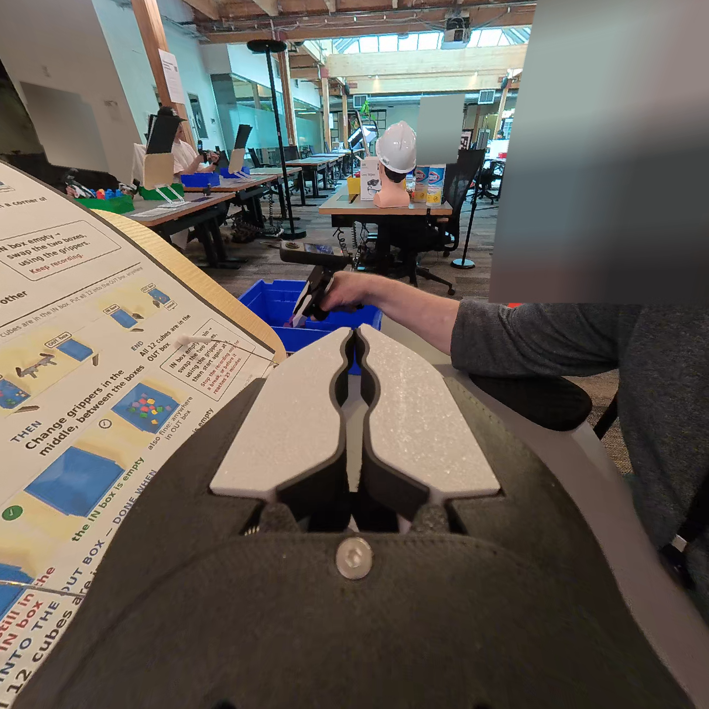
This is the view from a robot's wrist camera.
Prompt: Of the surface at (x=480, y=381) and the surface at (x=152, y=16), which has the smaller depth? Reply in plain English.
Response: Out of the surface at (x=480, y=381) and the surface at (x=152, y=16), closest to the camera is the surface at (x=480, y=381).

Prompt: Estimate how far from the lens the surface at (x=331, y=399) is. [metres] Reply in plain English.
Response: From the lens, the surface at (x=331, y=399) is about 0.09 meters away.

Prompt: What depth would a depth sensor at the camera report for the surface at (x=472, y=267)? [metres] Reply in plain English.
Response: From the viewpoint of this photo, the surface at (x=472, y=267) is 3.09 meters away.

